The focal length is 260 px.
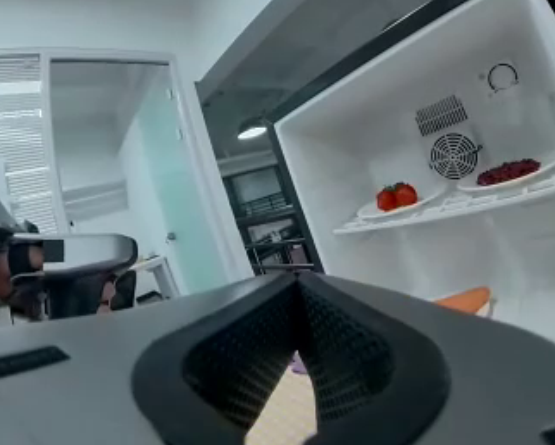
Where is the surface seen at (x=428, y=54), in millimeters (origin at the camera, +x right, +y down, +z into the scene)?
(168, -178, 218)

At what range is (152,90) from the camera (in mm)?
1934

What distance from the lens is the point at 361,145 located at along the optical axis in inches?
18.75

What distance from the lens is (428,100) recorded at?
0.35 m

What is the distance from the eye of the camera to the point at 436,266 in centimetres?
45.9

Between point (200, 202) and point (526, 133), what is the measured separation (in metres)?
1.79

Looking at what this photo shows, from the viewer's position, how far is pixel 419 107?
370 mm

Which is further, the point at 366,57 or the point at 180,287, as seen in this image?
the point at 180,287

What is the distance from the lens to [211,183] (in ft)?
5.93

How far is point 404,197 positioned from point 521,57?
0.27m

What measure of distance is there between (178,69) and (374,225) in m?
1.96

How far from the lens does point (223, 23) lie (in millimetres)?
1418

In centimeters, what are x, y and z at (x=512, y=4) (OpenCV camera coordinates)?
(20.5, -17.5, 11.9)

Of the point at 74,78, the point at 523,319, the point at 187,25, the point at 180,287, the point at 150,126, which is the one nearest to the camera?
the point at 523,319

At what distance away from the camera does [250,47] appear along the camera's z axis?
148.0 centimetres

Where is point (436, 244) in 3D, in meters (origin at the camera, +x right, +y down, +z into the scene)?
(0.294, 0.052, 0.445)

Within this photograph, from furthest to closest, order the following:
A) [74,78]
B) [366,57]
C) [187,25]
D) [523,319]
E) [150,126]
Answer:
[150,126], [187,25], [74,78], [523,319], [366,57]

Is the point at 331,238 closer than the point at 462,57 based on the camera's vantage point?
No

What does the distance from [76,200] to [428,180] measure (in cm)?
373.6

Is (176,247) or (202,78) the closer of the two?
(202,78)

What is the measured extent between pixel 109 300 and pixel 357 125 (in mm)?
452

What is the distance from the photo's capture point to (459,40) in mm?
191

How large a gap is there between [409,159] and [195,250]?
194.0 centimetres
